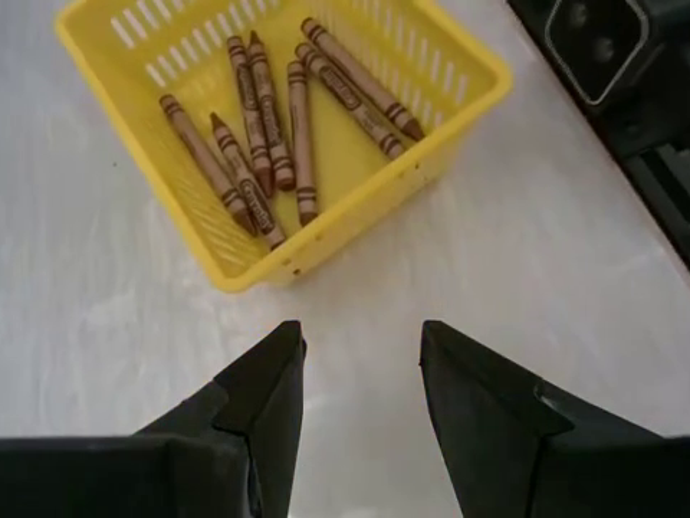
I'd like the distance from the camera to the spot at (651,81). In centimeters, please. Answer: ~17 centimeters
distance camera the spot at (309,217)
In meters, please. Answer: ~0.19 meters
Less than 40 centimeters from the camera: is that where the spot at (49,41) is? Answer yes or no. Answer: yes
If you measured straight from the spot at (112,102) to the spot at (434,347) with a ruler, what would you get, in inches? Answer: ~6 inches
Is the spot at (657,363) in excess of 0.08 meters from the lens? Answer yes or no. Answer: yes
